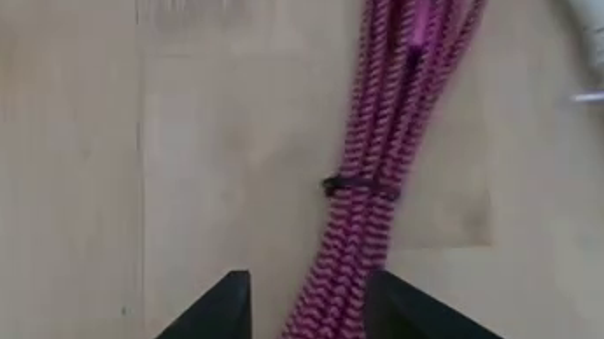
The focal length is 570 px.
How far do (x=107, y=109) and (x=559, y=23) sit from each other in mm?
127

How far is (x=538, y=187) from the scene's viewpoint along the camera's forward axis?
0.16m

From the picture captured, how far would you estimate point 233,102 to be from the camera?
0.500 feet

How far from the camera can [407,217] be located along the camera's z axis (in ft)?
0.49

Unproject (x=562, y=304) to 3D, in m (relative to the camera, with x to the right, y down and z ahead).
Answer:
(0.067, 0.035, 0.150)

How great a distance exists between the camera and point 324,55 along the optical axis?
0.16 m

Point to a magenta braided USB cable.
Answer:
(377,170)

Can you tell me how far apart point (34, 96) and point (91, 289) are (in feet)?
0.18

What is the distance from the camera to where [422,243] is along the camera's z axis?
0.15m

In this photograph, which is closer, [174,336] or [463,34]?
[174,336]

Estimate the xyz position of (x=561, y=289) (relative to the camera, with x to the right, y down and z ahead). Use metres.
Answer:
(0.067, 0.031, 0.151)

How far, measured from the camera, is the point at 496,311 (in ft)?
0.49

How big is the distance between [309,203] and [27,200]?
7.4cm

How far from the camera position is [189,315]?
0.08 meters

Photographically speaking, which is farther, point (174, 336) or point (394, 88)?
point (394, 88)

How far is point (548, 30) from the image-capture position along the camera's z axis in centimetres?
16.5
